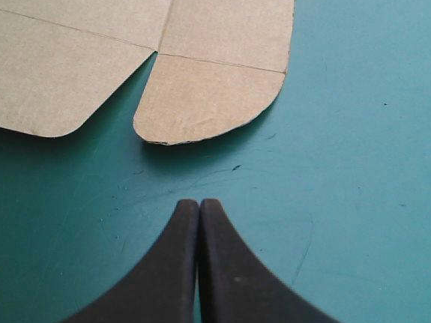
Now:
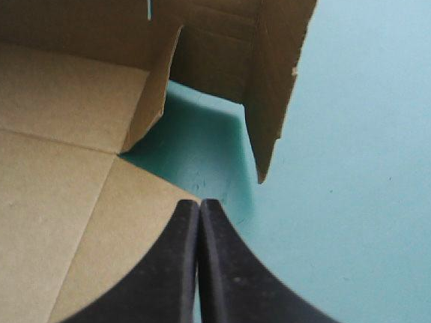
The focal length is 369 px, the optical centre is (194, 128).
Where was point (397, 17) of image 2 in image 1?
out of view
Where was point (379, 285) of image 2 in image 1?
out of view
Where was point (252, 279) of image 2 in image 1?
on the gripper
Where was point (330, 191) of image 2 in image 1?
[386, 103]
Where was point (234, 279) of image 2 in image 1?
on the gripper
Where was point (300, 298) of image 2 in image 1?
on the gripper
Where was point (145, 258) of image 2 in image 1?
on the gripper
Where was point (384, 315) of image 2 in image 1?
out of view
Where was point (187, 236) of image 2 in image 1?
on the gripper
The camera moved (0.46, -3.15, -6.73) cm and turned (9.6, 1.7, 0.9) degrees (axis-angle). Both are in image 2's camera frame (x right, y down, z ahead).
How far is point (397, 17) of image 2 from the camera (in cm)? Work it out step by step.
In image 1: out of view, so can't triangulate
Estimated depth ≈ 47.2 cm
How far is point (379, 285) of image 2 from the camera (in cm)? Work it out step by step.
In image 1: out of view, so can't triangulate
Estimated depth ≈ 28.6 cm
